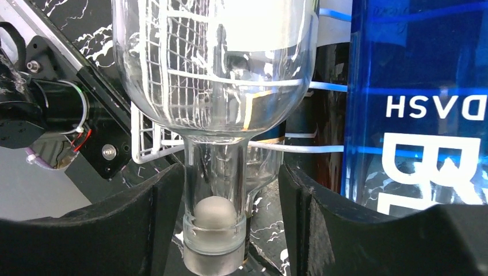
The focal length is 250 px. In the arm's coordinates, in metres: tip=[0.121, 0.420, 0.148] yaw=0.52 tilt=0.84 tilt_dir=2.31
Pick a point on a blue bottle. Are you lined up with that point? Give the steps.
Blue bottle: pixel (415, 150)
Spot straight below the gripper: (231, 170)
Offset right in the image ≈ 0.084 m
Offset up in the image ≈ 0.016 m
Image right, in the arm's axes = (cos(yaw), sin(yaw)) = (cos(0.52), sin(0.52)) = (0.868, 0.497)
Image up, in the arm's axes = (-sin(yaw), cos(yaw)) = (-0.497, 0.868)
Move = offset right × image right + offset up × image up = 0.084 × (0.868, 0.497) + 0.016 × (-0.497, 0.868) = (0.065, 0.056) m
New position = tip + move = (0.121, 0.420) + (0.065, 0.056) = (0.186, 0.476) m
Length of the move = √(0.065² + 0.056²) = 0.086 m
Lined up (within 0.02 m)? 0.086 ≥ 0.02, so no
